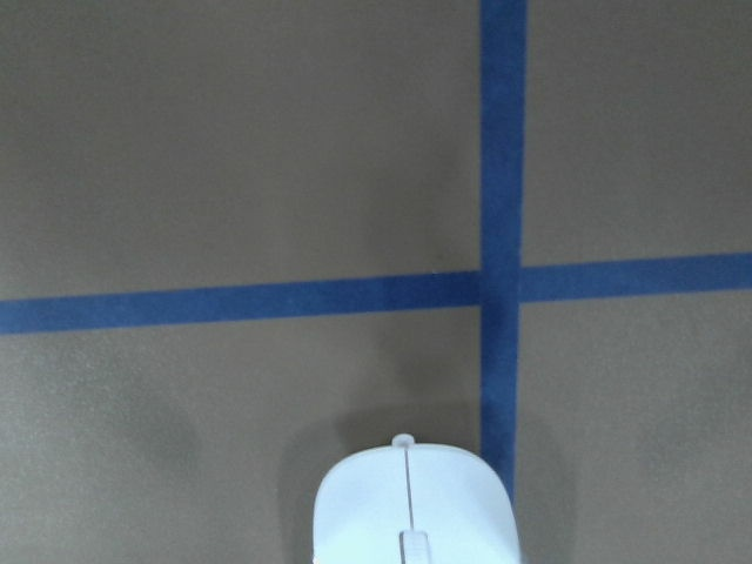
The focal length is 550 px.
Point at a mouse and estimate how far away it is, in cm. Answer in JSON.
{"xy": [405, 502], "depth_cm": 14.3}
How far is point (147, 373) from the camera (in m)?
0.160
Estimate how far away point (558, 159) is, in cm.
13.9
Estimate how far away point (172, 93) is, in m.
0.134
